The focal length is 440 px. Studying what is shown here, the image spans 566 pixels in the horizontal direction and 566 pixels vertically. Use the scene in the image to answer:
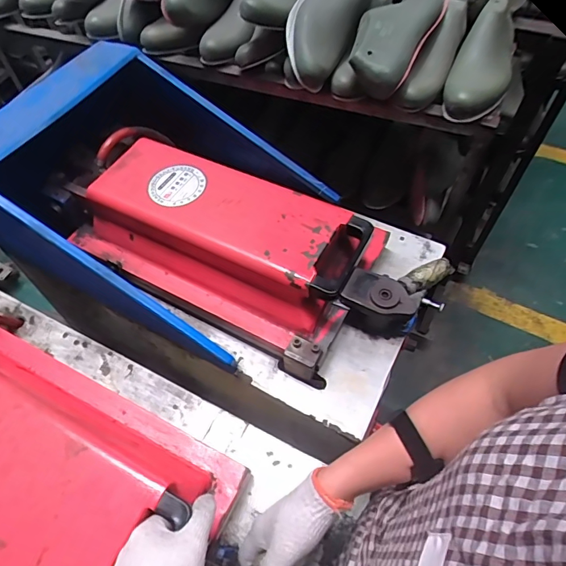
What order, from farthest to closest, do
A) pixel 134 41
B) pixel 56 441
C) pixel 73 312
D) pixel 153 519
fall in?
pixel 73 312, pixel 134 41, pixel 56 441, pixel 153 519

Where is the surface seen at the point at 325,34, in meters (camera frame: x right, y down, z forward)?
(0.072, -0.420, 0.736)

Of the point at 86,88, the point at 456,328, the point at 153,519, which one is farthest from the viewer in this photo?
the point at 456,328

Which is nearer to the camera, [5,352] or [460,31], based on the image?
[5,352]

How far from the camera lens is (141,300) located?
64.6 centimetres

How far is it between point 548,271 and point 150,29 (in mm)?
1775

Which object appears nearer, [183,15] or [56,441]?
[56,441]

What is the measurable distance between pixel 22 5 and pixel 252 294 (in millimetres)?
820

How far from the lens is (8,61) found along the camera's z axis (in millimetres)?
1738

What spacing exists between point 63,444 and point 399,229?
64.6 centimetres

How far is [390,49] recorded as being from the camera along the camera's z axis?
0.669 m

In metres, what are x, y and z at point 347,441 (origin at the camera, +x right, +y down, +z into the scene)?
(0.092, 0.226, 0.631)

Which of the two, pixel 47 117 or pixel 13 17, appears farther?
pixel 13 17

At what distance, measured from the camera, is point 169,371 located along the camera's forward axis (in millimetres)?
855

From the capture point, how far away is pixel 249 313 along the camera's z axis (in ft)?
2.258

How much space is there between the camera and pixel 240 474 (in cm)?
56.2

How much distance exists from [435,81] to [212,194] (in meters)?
0.430

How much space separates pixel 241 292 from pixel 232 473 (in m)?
0.260

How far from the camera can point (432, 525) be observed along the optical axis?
1.152 feet

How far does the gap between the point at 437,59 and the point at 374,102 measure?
0.159 metres

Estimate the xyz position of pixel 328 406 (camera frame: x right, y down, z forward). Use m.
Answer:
(0.067, 0.183, 0.655)

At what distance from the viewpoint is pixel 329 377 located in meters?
0.679

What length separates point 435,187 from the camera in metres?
0.948
